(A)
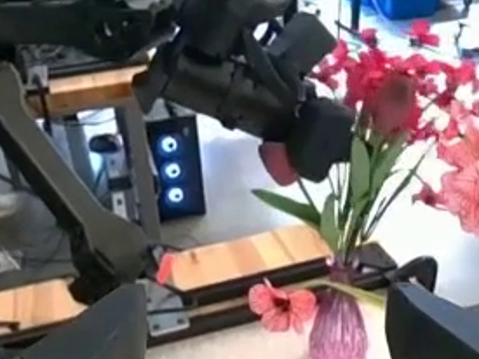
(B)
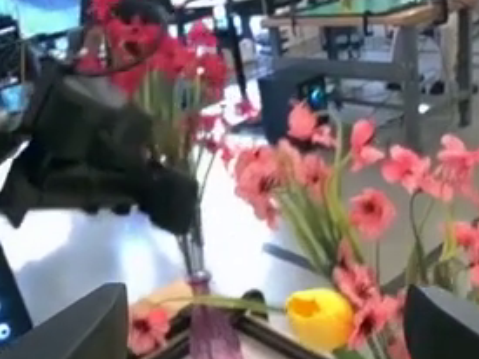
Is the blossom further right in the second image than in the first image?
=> Yes.
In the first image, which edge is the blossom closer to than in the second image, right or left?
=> Left.
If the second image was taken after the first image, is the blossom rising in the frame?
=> Yes.
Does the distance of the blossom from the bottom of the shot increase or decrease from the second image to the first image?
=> Decrease.
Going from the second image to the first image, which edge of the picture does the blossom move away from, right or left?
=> Right.
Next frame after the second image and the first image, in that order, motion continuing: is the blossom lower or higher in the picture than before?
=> Lower.
